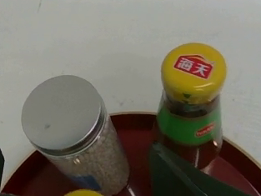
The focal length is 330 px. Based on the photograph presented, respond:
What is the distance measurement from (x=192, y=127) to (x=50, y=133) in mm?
90

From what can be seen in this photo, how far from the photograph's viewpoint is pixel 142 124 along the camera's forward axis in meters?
0.36

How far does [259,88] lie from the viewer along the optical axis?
0.38 metres

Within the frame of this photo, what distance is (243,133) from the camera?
35.7 cm

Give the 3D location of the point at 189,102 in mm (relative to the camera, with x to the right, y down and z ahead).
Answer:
(31, 2, 180)

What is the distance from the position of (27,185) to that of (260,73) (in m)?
0.29

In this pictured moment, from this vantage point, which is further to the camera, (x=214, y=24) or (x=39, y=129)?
(x=214, y=24)

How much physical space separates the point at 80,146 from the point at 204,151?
8.5 centimetres

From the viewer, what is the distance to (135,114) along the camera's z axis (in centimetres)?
35.3

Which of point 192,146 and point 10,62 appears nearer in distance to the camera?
point 192,146

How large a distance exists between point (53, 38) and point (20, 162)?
191 millimetres

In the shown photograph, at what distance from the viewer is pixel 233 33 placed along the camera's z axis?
0.42m

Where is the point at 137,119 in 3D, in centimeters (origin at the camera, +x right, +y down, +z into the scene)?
(0.6, 2.3, 35.6)

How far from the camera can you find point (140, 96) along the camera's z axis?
39.2 centimetres

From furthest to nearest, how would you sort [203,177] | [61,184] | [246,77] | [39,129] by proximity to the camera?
[246,77], [61,184], [39,129], [203,177]

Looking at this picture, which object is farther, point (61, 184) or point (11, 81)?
point (11, 81)

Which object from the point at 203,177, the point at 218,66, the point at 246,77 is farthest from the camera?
the point at 246,77

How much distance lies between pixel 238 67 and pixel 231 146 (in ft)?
0.36

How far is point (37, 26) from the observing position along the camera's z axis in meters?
0.47

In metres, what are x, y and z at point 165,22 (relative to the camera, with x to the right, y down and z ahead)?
(0.044, -0.099, 0.441)

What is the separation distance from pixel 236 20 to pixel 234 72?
3.03 inches

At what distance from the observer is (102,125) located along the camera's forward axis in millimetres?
220

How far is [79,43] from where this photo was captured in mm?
441
